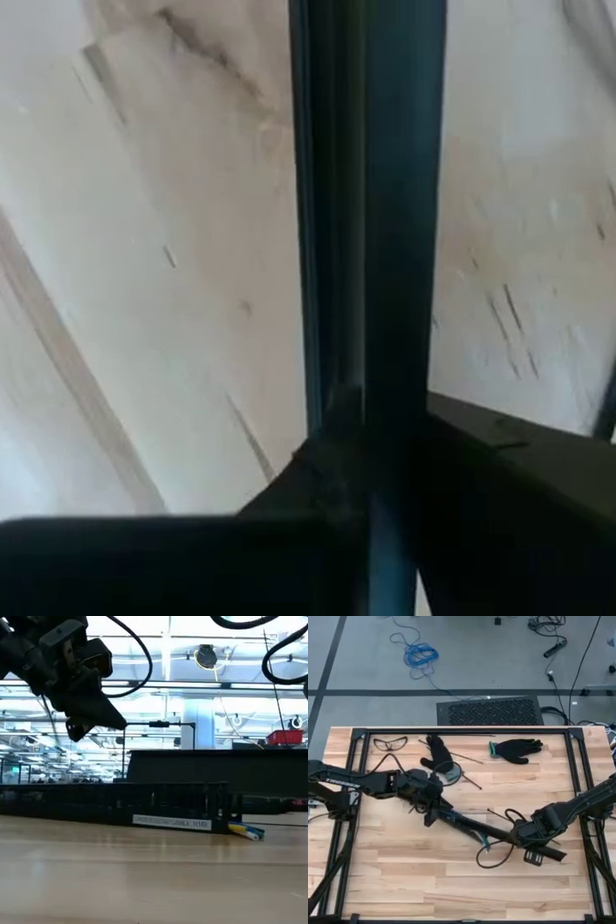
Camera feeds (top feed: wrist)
**Question:** Which of the spot at (50, 493) or the spot at (412, 206) is the shorter distance from the camera?
**Answer:** the spot at (412, 206)

**Question:** Which of the spot at (593, 372) or the spot at (69, 473) is the shorter distance from the camera?
**Answer:** the spot at (593, 372)

**Question:** Which of the spot at (75, 31) or the spot at (4, 252) is the shorter distance from the camera?
**Answer:** the spot at (75, 31)

**Question:** Please estimate how far the spot at (50, 493) lies from the spot at (412, 206). A rough figure will do.
**Answer:** ~19cm

**Question:** Need depth of the spot at (135, 130) from the camera. A rough figure will do.
**Answer:** ~15cm

**Question:** For the log: distance between the spot at (4, 252) and the spot at (75, 31)? A rough figure will do.
**Answer:** ~7cm

